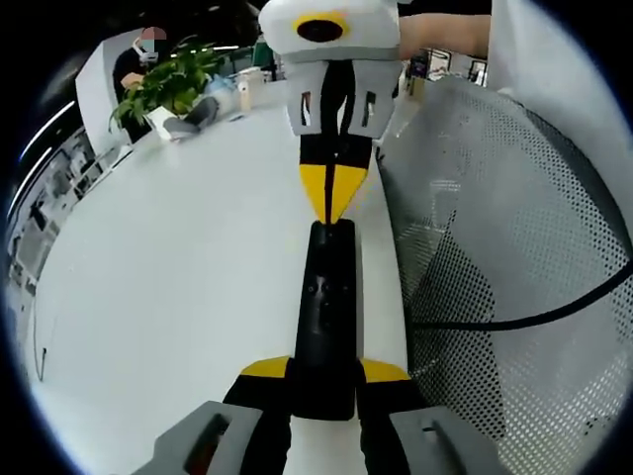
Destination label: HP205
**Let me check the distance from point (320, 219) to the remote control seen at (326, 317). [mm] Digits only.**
68

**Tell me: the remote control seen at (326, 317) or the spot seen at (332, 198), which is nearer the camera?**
remote control

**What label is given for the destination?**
The destination label is HP205.

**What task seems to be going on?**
Two grippers are holding a black object by its ends, perhaps to hand it over.

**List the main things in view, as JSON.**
["white table", "black elongated object", "grippers with yellow tips", "green plant", "grey mesh surface", "black cable", "person"]

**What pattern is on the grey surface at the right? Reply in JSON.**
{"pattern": "small dots or holes"}

